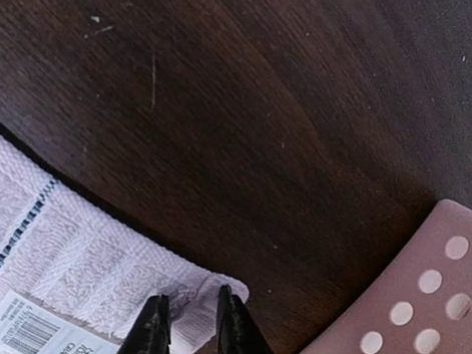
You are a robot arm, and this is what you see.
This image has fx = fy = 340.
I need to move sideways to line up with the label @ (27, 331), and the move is 5.5 cm to the left.
